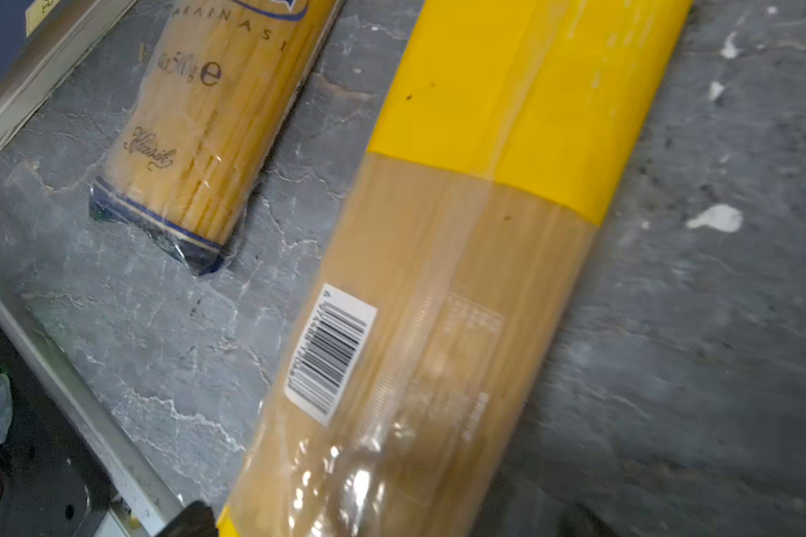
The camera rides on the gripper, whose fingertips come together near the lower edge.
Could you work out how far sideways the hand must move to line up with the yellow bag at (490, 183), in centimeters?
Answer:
3.1 right
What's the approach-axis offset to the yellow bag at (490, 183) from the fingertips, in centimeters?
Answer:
5.6
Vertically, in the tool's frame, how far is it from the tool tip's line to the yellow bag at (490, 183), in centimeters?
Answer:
6.1 up
